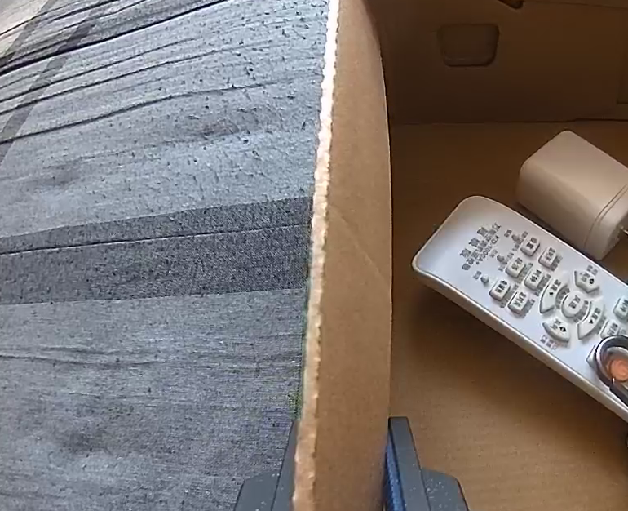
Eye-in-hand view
<question>How much distance separates the camera from the open cardboard box @ [347, 149] in millimetres?</question>
<answer>Approximately 117 millimetres</answer>
<question>Compute the norm of the vector from the spot at [608, 442] to the spot at [563, 365]. In millimetres, please.</question>
<answer>Approximately 38 millimetres</answer>
<question>Measure the straight-line distance from the spot at [588, 190] to the open cardboard box @ [347, 149]. In millimetres, please.</question>
<answer>Approximately 127 millimetres</answer>
<question>Can you tell how far the spot at [588, 190] is from the camera in millimetres?</question>
<answer>Approximately 186 millimetres</answer>
<question>Looking at this photo, is the spot at [96, 325] farther from the camera than the spot at [563, 365]? Return a boolean.</question>
<answer>True</answer>
